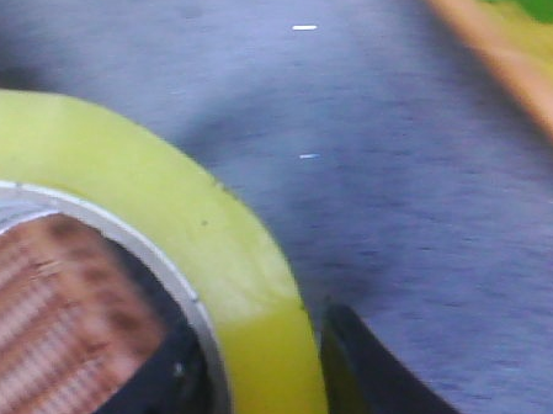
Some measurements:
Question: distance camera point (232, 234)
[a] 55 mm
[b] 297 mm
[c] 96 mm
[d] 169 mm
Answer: [c]

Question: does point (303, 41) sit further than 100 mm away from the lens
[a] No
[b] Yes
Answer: [b]

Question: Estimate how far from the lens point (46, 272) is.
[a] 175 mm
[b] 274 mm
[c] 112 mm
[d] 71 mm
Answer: [b]

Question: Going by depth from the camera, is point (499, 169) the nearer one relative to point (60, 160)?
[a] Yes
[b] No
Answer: [b]

